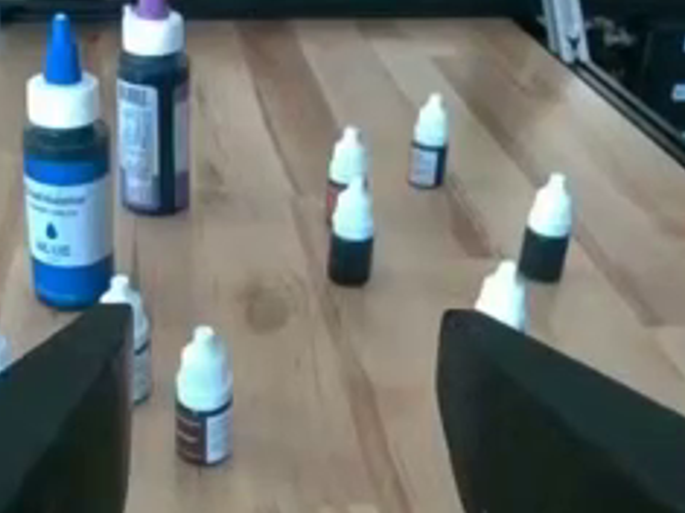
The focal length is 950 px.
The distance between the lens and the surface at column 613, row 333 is 39.6 cm.
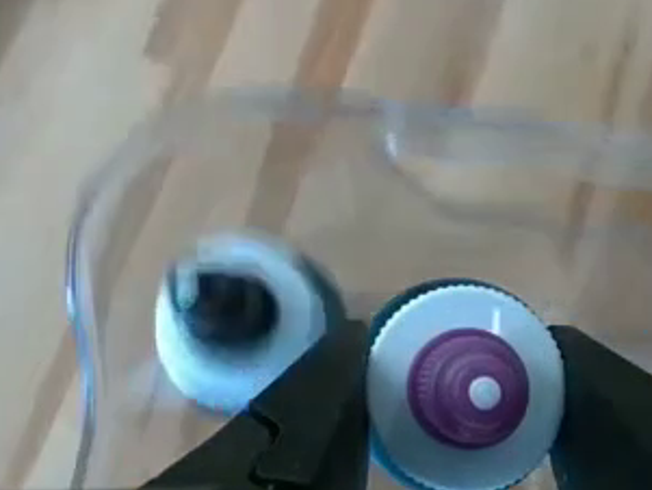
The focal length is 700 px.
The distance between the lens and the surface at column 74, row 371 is 22.3 cm.
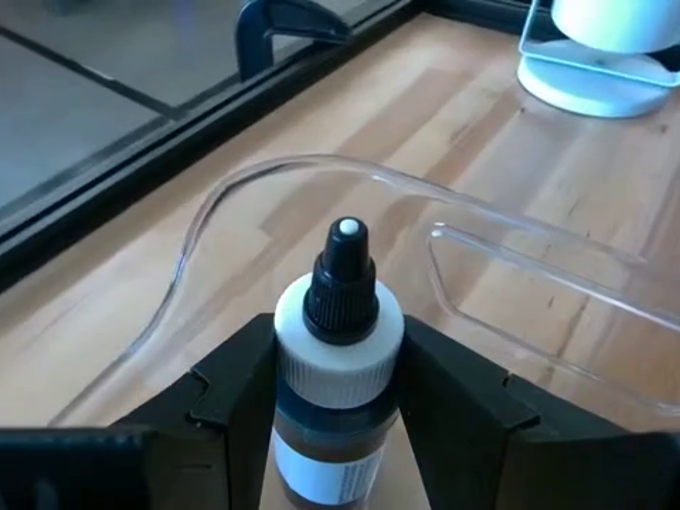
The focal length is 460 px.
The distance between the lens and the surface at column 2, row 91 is 206.4 cm.
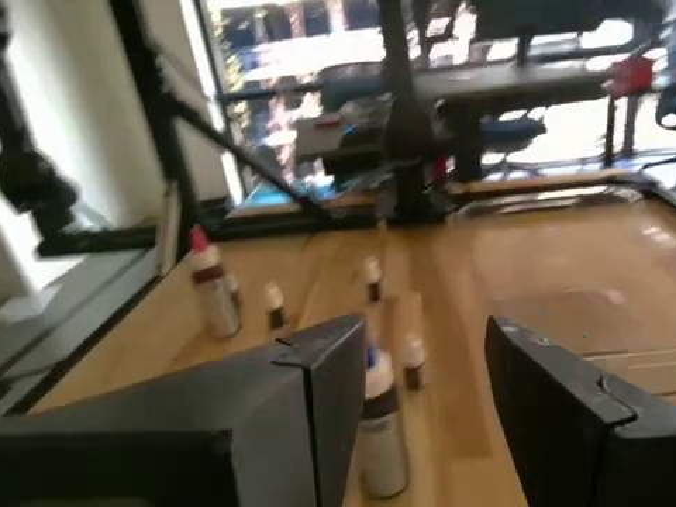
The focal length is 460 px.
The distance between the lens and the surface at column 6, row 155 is 71.8 cm.
